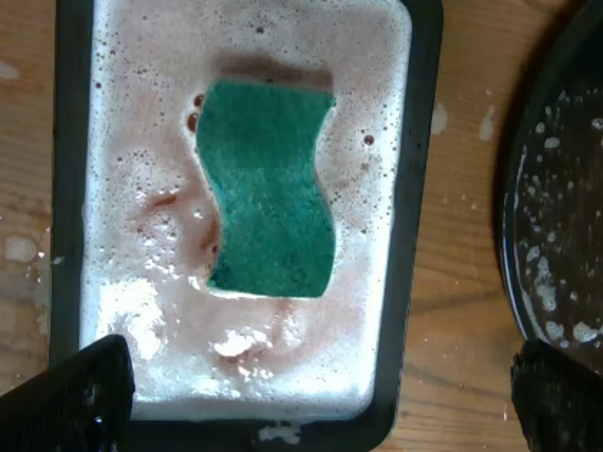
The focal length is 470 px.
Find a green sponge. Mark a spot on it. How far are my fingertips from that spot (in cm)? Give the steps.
Where the fingertips would meet: at (320, 362), depth ≈ 9.5 cm
Green sponge: at (260, 119), depth ≈ 24.7 cm
Forward = object depth − fingertip depth = 24.7 − 9.5 = 15.2 cm
Right of the fingertips ≈ -3.3 cm
Down from the fingertips ≈ -7.5 cm
Distance = √(forward² + right² + down²) = √(15.2² + (-3.3)² + (-7.5)²) = 17.3 cm
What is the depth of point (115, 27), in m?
0.24
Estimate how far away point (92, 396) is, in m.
0.08
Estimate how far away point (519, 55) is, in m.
0.29
